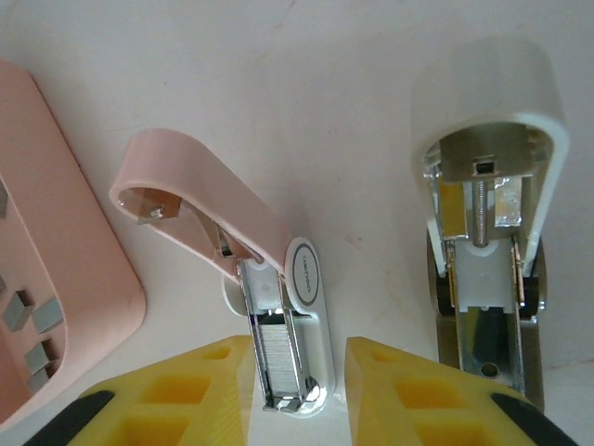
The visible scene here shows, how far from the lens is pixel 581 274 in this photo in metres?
0.104

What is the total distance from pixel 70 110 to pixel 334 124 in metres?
0.149

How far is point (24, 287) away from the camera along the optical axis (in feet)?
0.690

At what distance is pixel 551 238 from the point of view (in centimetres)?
10.6

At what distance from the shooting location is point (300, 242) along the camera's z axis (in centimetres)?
12.2

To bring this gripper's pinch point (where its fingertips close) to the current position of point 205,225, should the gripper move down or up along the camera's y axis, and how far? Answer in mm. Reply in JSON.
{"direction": "up", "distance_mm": 33}

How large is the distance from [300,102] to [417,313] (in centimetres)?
8.7

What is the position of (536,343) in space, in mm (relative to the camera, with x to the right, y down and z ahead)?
(67, 33, 100)

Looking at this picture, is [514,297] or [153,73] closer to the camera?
[514,297]

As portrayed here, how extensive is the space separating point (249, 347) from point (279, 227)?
0.128 ft

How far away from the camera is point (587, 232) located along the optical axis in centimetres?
10.3

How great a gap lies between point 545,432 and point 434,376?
1.9 centimetres

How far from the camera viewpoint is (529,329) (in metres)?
0.099

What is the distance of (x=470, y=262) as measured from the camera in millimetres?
95

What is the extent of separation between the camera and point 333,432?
137 mm

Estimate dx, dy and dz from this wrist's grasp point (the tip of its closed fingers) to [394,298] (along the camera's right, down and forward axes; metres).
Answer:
(0.033, -0.008, 0.032)

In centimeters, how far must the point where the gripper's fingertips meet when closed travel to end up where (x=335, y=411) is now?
5.8

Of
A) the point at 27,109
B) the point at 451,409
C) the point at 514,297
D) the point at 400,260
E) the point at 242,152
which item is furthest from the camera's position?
the point at 27,109

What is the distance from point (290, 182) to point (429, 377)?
0.290 feet

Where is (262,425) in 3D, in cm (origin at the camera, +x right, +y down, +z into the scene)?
(-1.4, 8.3, 15.0)

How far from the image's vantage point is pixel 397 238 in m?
0.124

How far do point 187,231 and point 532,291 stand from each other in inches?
3.59

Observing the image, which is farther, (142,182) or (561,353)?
(561,353)

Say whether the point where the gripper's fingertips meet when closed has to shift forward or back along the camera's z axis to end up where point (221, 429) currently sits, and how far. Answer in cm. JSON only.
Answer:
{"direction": "back", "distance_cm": 3.5}

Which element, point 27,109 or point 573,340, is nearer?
point 573,340

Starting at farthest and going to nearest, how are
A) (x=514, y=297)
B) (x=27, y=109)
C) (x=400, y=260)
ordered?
(x=27, y=109) → (x=400, y=260) → (x=514, y=297)

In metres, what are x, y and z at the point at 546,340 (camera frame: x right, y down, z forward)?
(0.075, 0.035, 0.108)
